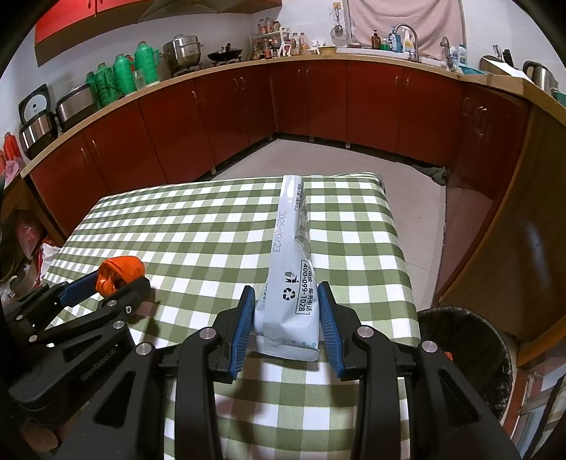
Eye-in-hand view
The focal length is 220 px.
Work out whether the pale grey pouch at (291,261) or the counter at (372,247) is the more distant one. the counter
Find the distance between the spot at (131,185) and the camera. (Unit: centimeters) about 97.1 cm
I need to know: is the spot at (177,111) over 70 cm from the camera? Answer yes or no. yes
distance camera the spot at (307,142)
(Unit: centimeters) about 175.4 cm
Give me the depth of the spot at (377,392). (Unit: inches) about 1.8 in
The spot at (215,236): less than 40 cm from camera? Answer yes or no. yes
